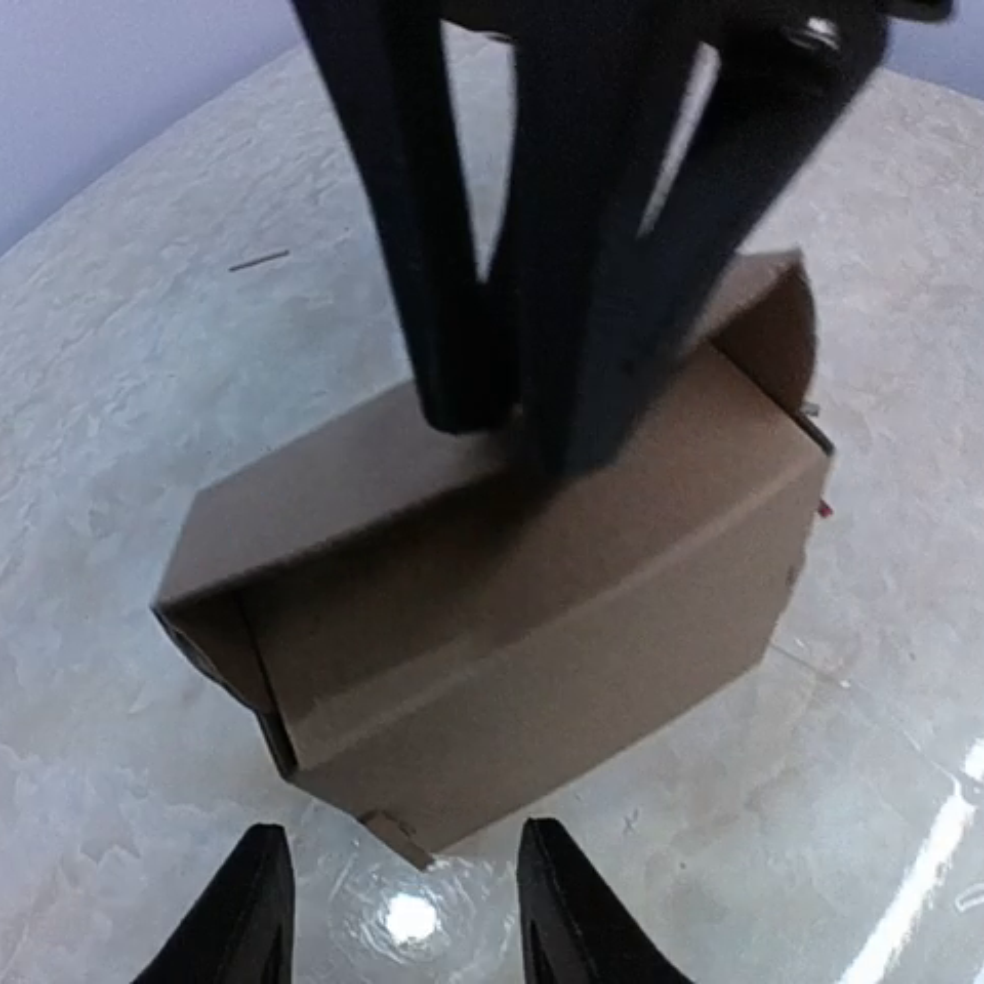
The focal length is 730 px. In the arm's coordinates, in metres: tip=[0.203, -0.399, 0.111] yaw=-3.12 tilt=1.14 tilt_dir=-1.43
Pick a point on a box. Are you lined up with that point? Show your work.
Box: at (443, 630)
Spot straight below the gripper: (499, 907)
Offset right in the image: about 0.008 m (measured in the arm's xy plane; from this camera angle, the point appears left of the landing spot)
Offset up in the image: about 0.035 m
Image right, in the arm's axes = (cos(yaw), sin(yaw)) = (cos(-3.12), sin(-3.12)) = (-1.000, -0.022)
Image up, in the arm's axes = (-sin(yaw), cos(yaw)) = (0.022, -1.000)
Move = offset right * image right + offset up * image up = 0.008 * (-1.000, -0.022) + 0.035 * (0.022, -1.000) = (-0.007, -0.035) m
Target = tip + move = (0.203, -0.399) + (-0.007, -0.035) = (0.196, -0.434) m
Distance to move = sqrt((-0.007)^2 + (-0.035)^2) = 0.036 m
Lined up (within 0.02 m)? 0.036 >= 0.02, so no
